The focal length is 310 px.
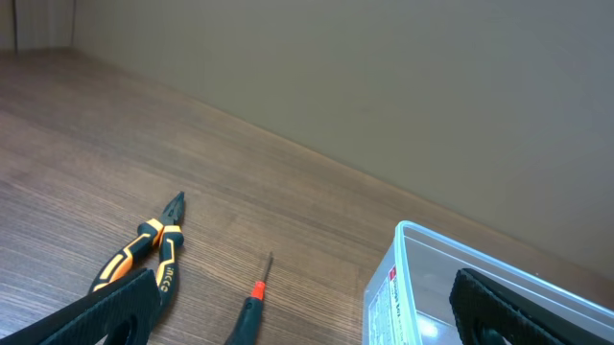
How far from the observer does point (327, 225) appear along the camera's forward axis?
433 mm

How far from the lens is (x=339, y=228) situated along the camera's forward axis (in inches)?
17.27

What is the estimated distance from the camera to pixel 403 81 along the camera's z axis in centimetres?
55.9

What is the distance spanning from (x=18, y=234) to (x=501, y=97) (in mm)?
673

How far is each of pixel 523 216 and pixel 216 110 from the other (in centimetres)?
65.9

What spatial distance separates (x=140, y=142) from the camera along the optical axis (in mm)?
431

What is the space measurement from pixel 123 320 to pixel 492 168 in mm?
662

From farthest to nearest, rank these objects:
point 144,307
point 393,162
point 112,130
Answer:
1. point 393,162
2. point 112,130
3. point 144,307

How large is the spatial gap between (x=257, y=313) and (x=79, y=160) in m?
0.273

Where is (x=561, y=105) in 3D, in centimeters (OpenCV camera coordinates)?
(43.9, -11.7, 53.5)

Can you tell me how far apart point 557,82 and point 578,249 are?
367 mm

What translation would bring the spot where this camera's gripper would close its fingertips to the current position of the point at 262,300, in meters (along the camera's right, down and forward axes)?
(-0.041, 0.081, 0.184)

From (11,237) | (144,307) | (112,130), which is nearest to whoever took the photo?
(144,307)

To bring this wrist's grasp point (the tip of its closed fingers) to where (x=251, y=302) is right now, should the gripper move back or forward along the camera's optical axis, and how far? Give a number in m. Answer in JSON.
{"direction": "forward", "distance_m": 0.172}

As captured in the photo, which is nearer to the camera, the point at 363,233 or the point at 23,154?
the point at 23,154

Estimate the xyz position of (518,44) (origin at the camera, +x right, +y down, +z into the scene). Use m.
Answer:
(0.345, -0.212, 0.506)

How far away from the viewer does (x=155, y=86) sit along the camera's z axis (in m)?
0.607

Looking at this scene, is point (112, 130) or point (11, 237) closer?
point (11, 237)

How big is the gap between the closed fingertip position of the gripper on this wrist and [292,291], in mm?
235

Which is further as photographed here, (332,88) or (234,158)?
(332,88)

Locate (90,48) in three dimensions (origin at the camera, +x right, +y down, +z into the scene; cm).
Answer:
(-44.0, -25.2, 62.2)

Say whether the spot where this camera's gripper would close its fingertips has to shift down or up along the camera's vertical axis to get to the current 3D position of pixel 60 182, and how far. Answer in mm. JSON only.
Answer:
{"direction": "up", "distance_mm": 24}

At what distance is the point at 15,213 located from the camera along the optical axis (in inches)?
10.57

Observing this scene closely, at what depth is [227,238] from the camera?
341 millimetres

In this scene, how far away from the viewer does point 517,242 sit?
25.11 inches

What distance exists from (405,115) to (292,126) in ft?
0.720

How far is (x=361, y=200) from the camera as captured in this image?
534 millimetres
